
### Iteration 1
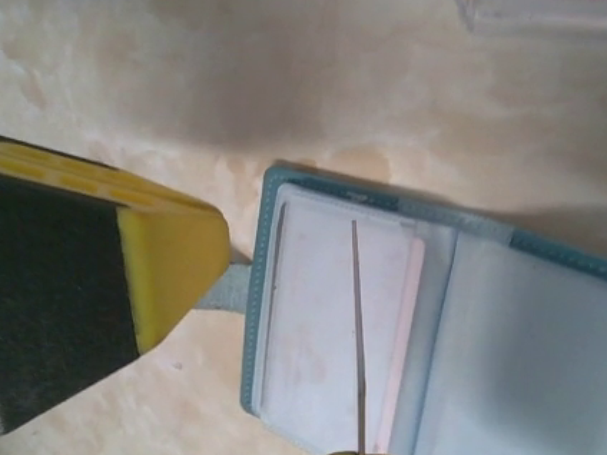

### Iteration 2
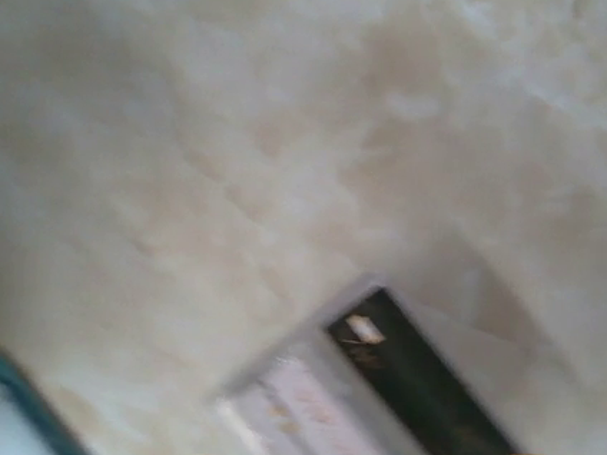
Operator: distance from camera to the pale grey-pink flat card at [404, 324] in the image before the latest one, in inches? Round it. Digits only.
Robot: 7
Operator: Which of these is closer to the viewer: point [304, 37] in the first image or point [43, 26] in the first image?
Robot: point [304, 37] in the first image
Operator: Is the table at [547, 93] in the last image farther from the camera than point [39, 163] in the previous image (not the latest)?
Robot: Yes
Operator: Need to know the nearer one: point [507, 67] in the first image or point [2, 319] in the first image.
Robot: point [2, 319] in the first image
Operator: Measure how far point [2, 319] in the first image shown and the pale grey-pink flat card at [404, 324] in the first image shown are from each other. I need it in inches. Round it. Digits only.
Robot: 4
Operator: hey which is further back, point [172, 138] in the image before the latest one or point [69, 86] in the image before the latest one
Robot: point [69, 86] in the image before the latest one
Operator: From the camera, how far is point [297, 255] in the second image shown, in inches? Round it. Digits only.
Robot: 10
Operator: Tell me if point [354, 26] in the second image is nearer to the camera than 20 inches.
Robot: Yes
